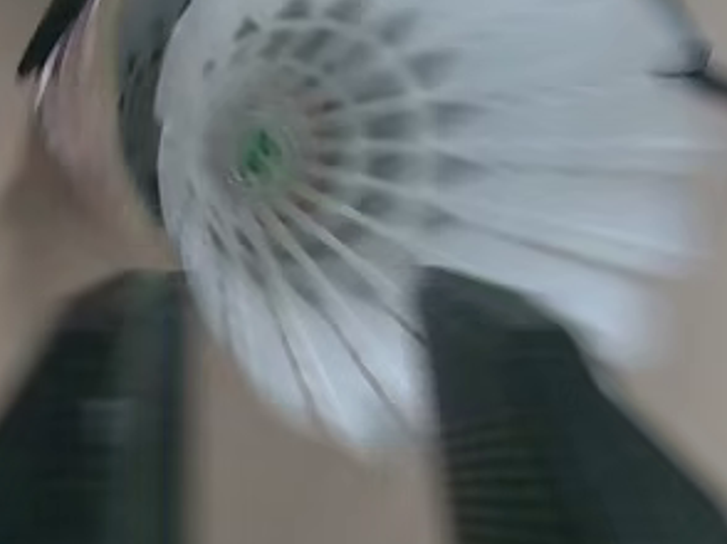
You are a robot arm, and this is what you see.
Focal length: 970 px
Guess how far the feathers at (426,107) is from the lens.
~15.4 cm
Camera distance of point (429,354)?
~9.1 cm
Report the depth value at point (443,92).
~15.4 cm
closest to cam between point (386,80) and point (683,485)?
point (683,485)
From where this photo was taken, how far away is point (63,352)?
~7.7 cm
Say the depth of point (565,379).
~7.8 cm
